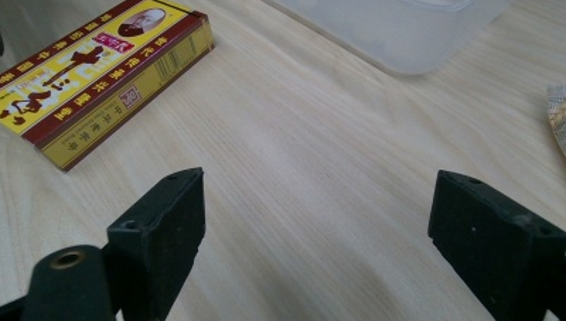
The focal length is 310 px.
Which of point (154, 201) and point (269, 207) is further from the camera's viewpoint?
point (269, 207)

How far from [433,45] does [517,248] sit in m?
0.133

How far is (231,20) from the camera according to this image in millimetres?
231

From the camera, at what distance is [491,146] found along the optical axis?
0.162 metres

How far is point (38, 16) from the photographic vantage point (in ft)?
0.789

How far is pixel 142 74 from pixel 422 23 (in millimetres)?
152

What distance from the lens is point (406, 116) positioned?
0.175 m

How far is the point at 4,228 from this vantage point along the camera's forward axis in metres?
0.143

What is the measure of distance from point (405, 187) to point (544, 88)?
12.1cm

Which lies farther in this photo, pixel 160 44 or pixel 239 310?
pixel 160 44

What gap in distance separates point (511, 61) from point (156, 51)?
0.223m

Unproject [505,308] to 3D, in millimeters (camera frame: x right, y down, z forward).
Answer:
(50, 33, 68)

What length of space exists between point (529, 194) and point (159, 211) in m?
0.166

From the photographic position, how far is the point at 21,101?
0.154 metres

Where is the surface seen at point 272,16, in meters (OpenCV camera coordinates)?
(-0.008, -0.109, 0.232)

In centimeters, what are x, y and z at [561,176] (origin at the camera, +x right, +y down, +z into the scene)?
(13.9, 0.8, 15.1)

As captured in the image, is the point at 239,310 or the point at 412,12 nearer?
the point at 239,310

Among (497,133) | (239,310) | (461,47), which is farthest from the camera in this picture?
(461,47)

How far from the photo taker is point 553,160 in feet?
0.512

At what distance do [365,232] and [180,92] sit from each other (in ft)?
0.443

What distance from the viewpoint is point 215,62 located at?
0.669 ft

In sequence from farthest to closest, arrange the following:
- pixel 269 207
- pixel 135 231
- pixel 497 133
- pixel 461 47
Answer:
pixel 461 47, pixel 497 133, pixel 269 207, pixel 135 231

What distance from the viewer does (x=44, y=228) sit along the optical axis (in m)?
0.142
